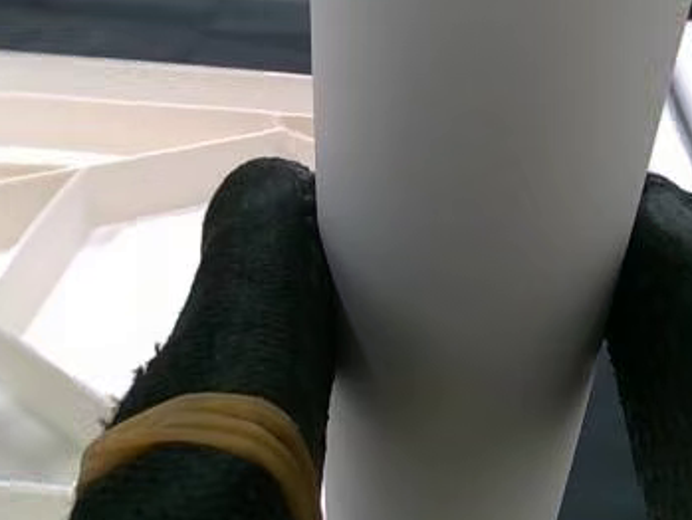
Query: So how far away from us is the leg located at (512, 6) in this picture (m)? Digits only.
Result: 0.059
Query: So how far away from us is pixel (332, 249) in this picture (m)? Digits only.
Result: 0.079
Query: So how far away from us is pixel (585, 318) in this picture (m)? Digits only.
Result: 0.080
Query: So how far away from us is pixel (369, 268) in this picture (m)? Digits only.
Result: 0.076
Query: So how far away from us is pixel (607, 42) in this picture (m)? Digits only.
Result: 0.062
